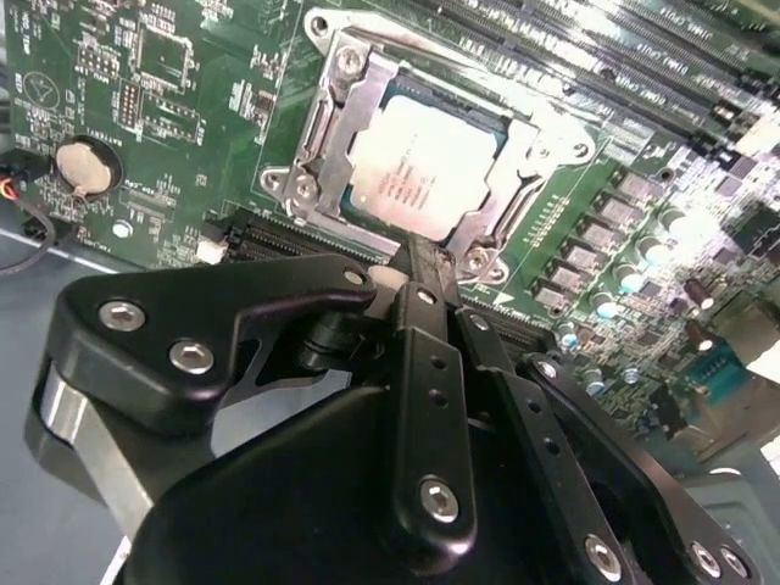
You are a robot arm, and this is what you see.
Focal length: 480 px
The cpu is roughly forty-nine millimetres across.
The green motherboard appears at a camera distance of one hundred sixty-two millimetres.
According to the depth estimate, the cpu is one hundred sixty-five millimetres from the camera.
